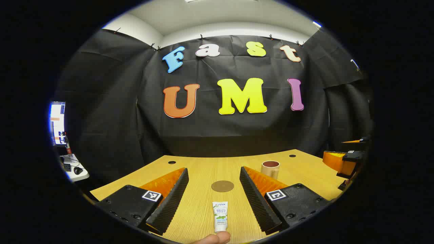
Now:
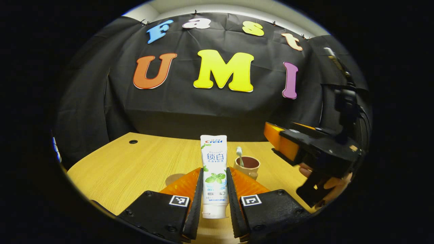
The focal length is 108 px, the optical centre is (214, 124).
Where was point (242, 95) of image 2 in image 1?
[259, 116]
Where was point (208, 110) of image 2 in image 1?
[234, 132]
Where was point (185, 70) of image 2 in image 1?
[209, 99]
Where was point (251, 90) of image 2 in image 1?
[265, 110]
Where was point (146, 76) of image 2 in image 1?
[176, 106]
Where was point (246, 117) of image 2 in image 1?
[265, 133]
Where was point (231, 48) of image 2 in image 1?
[243, 75]
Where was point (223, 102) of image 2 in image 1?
[245, 124]
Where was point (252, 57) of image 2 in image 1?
[261, 81]
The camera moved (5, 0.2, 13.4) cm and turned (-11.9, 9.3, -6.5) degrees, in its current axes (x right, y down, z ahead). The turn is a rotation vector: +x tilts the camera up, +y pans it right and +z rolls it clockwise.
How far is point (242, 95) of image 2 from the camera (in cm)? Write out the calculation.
Same point in image 1: (259, 116)
Lens distortion: too large to triangulate
Depth ≈ 58.2 cm
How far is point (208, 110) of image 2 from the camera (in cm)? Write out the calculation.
Same point in image 1: (234, 132)
Lens distortion: small
Corrected for the turn = (234, 132) rotated by (11.9, -9.3, 6.5) degrees = (217, 111)
Parallax in x = 217 - 208 = 9 px, too small to triangulate
Depth ≈ 58.5 cm
